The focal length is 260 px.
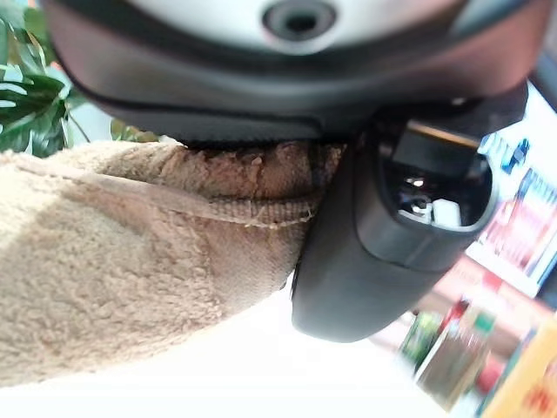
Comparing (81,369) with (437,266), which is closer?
(437,266)

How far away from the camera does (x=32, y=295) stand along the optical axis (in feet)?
0.261

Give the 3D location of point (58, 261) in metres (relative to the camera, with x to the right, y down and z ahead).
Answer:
(-0.072, 0.012, 0.081)

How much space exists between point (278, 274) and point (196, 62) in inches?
2.63

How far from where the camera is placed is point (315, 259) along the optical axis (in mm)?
79

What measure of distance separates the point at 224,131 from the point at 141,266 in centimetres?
5.1

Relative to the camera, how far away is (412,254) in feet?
0.196

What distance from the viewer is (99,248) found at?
8.2 cm

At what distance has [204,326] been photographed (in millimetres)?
95

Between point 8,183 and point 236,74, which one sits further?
point 8,183

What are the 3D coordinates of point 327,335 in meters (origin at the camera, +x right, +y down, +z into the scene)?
(0.013, 0.042, 0.096)

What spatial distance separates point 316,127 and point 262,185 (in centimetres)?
2.6

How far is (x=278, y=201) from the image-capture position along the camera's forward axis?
0.082 metres

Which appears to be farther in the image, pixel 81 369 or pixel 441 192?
pixel 81 369

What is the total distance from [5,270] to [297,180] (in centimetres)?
9.2

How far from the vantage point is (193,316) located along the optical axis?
0.094 m

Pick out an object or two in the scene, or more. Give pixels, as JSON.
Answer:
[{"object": "cloth", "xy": [113, 279]}]

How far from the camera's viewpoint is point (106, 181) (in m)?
0.080
